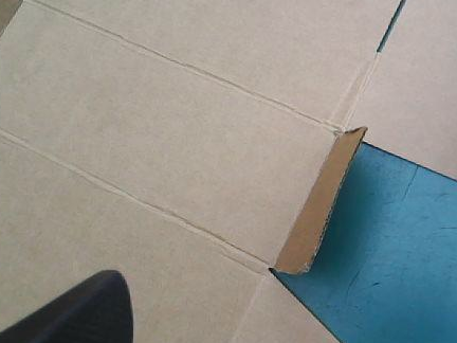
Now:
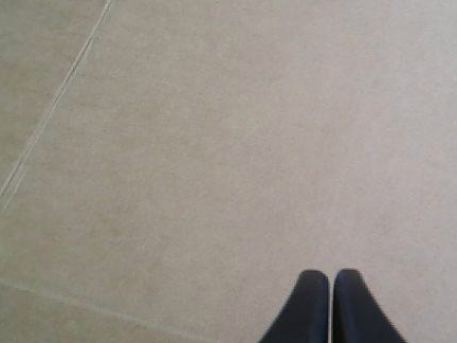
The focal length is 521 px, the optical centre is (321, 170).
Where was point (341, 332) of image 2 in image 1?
on the gripper
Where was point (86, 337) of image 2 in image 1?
out of view
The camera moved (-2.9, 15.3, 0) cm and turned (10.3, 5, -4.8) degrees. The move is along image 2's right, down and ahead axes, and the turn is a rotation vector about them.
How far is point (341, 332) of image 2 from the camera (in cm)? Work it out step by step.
Same point in image 1: it moves with the camera, so can't triangulate
Depth ≈ 9.2 cm
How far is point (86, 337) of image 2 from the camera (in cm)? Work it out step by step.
Same point in image 1: out of view, so can't triangulate
Depth ≈ 25.8 cm
